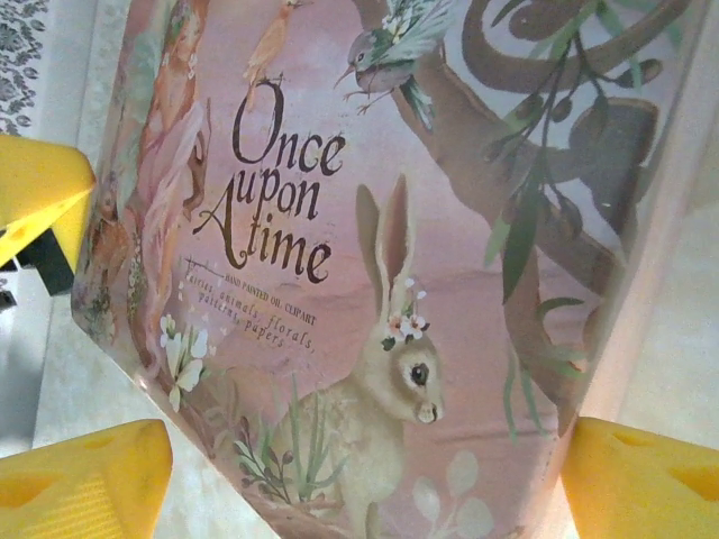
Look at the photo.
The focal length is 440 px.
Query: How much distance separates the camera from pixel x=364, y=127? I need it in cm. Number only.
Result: 11
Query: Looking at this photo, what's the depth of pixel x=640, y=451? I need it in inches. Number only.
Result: 3
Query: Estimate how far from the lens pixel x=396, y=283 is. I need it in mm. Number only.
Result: 98
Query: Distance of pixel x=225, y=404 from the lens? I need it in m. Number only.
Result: 0.13
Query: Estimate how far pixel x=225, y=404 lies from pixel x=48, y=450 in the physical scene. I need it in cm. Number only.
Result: 6
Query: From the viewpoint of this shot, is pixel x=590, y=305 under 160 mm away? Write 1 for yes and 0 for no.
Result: 1
